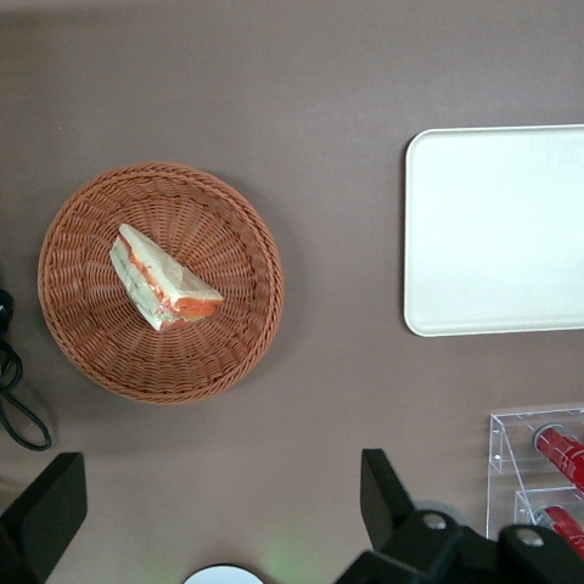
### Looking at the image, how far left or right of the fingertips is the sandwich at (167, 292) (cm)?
11.0 centimetres to the left.

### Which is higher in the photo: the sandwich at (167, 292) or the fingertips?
The sandwich at (167, 292).

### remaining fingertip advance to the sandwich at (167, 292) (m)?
0.338 metres.

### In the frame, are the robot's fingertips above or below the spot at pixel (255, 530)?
Above.

